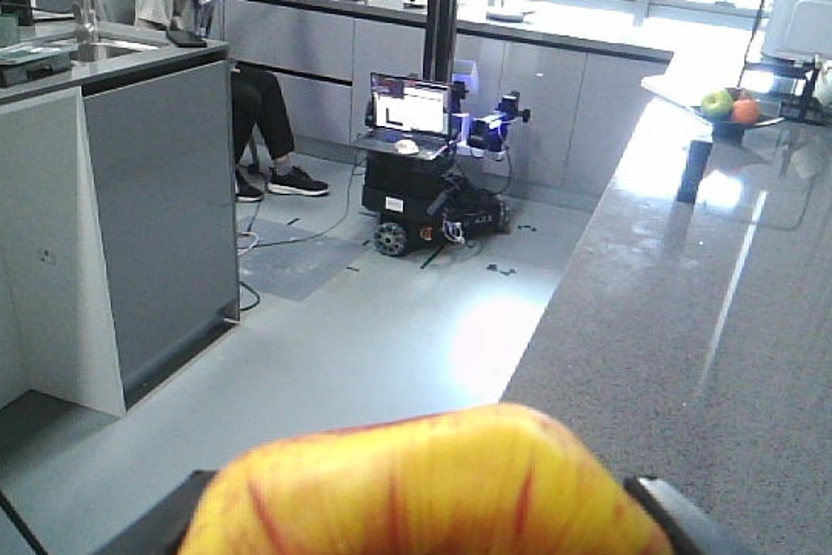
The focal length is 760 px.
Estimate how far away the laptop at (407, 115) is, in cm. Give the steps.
Actual size ~ 36.3 cm
Edges: (371, 110), (452, 123)
Size in pixels = sqrt((452 - 371)**2 + (123 - 110)**2) = 82 px
Depth = focal length * actual size / size in pixels = 760 * 36.3 / 82 = 336.4 cm
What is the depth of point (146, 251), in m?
2.10
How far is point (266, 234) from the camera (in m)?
3.39
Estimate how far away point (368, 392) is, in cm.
238.5
